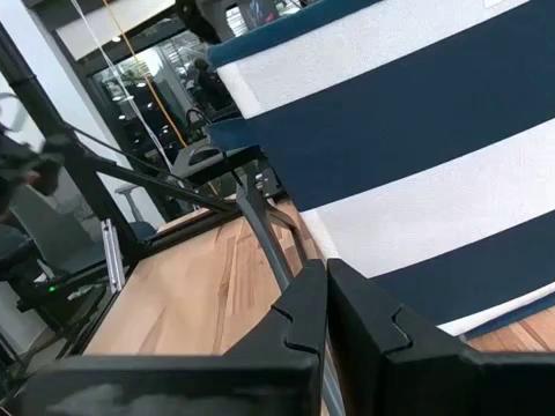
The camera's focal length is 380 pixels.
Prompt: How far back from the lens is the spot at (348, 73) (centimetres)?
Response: 16.8 centimetres

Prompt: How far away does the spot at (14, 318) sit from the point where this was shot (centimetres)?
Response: 330.2 centimetres

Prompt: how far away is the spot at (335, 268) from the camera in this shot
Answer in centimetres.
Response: 9.6 centimetres

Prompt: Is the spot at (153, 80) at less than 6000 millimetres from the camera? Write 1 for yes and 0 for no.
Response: 1

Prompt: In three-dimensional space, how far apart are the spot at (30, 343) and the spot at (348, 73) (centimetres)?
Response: 412.3 centimetres

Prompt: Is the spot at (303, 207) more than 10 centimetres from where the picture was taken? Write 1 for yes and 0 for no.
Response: 1

